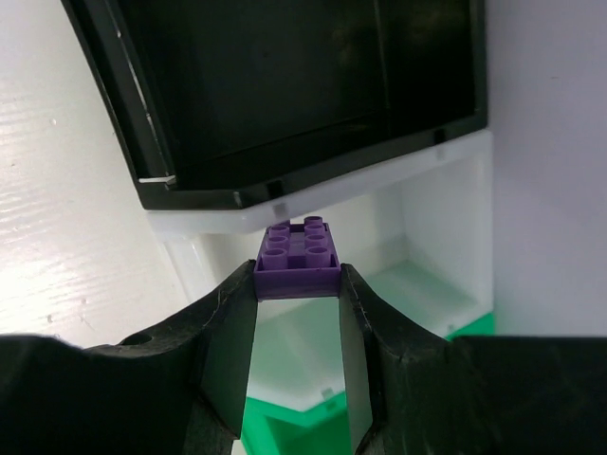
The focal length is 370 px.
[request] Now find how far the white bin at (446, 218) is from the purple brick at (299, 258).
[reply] approx. 128 mm
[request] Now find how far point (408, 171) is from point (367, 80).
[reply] approx. 80 mm
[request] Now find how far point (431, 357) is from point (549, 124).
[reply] approx. 185 mm
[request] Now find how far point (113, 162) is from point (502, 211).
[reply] approx. 222 mm
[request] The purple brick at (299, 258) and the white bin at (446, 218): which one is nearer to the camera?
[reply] the purple brick
